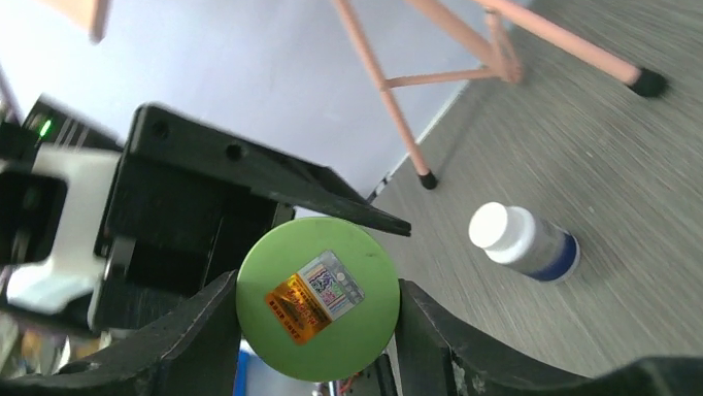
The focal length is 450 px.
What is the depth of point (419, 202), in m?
0.617
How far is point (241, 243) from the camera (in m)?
0.232
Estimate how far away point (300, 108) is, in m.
0.709
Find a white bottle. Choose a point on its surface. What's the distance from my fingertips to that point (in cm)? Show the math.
Where the fingertips would meet: pixel (317, 284), depth ≈ 14.9 cm
White bottle: pixel (525, 242), depth ≈ 35.5 cm
Forward = object depth − fingertip depth = 35.5 − 14.9 = 20.6 cm
Right of the fingertips ≈ 16.2 cm
Down from the fingertips ≈ -0.9 cm
Distance = √(forward² + right² + down²) = √(20.6² + 16.2² + (-0.9)²) = 26.2 cm
